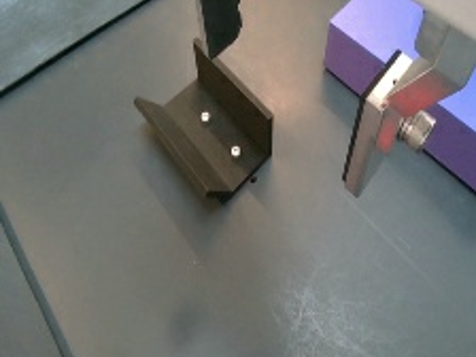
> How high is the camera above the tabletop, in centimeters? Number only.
29.1
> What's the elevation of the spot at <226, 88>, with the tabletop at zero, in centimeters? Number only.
3.4
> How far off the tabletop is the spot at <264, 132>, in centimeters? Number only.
2.9
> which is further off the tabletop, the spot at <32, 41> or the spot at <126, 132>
spot at <32, 41>
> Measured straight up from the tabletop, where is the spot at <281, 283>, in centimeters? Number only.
0.0
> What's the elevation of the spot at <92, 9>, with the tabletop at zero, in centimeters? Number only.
1.9
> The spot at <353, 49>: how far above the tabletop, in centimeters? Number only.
4.4
